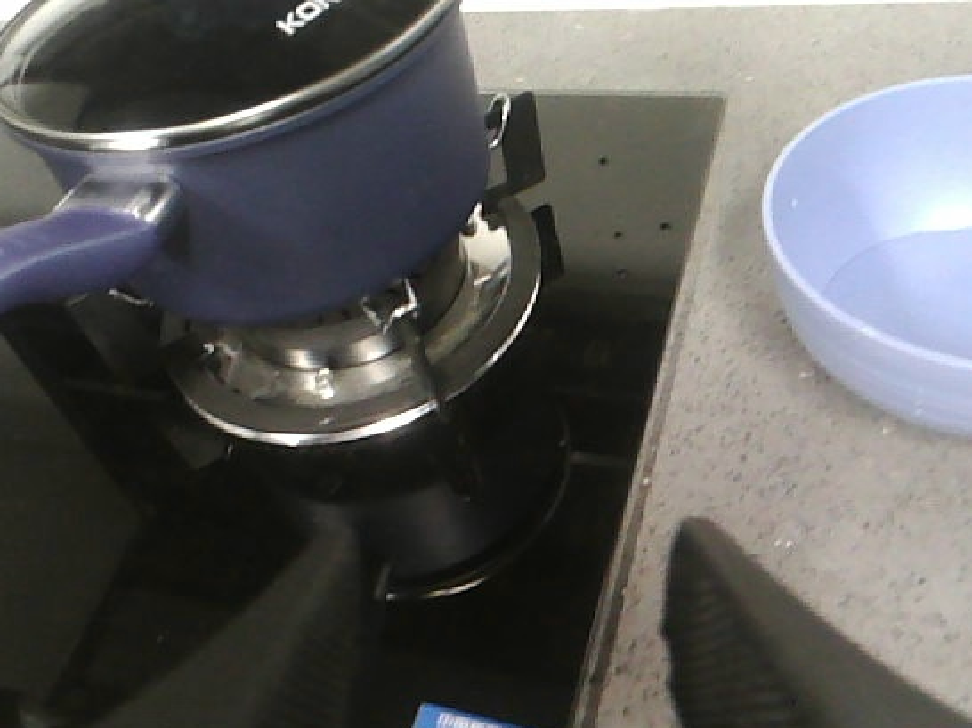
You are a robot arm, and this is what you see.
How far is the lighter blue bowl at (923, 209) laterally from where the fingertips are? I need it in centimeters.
16.5 centimeters right
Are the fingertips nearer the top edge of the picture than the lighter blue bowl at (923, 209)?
no
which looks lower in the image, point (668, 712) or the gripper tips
point (668, 712)
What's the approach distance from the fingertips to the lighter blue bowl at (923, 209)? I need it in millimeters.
249 millimeters
